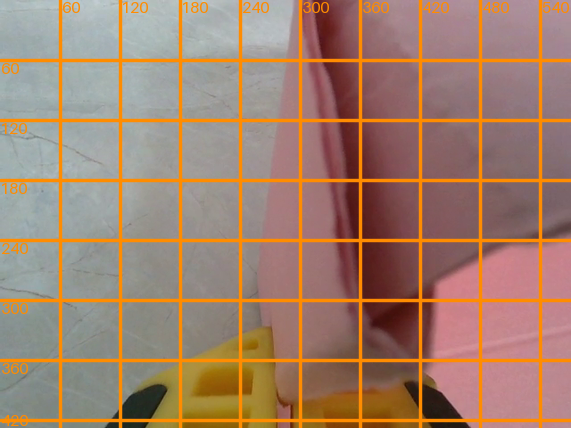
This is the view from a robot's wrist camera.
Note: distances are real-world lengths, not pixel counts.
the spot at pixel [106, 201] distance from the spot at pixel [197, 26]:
9.7 centimetres
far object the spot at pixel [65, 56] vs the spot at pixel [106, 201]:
The spot at pixel [65, 56]
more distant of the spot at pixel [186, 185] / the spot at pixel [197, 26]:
The spot at pixel [197, 26]
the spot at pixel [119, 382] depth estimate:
11.2 centimetres
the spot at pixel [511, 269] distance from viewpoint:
14.5 centimetres
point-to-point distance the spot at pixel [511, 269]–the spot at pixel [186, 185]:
13.8 centimetres
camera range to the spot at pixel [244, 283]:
12.8 centimetres
